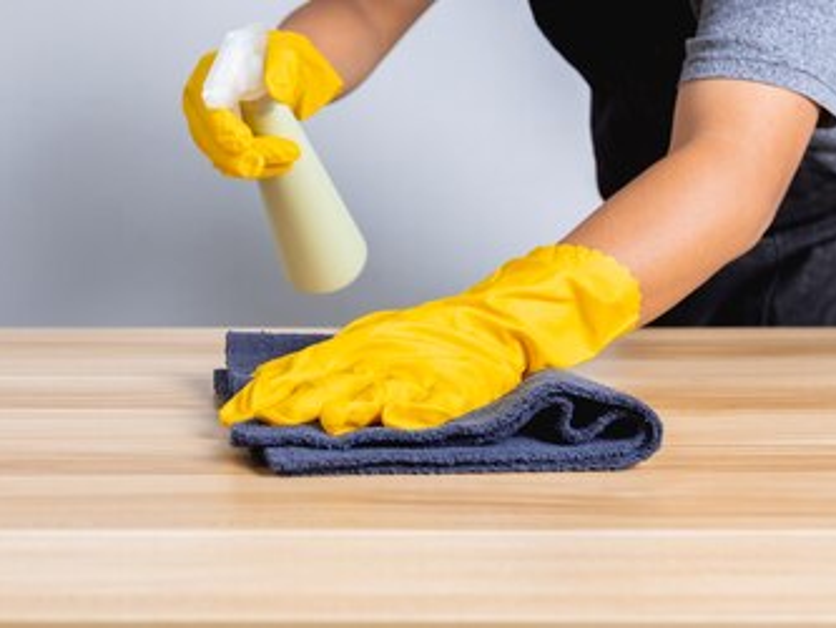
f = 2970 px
Please, the length of the spray bottle in m? Roughly is fine. Leave out the unit. 0.2
Roughly how far is the spray bottle seen at column 297, row 189 from the folded cleaning cloth seen at column 458, row 443 in the actual scene in m? Roughly is fine. Leave out the unit. 0.6
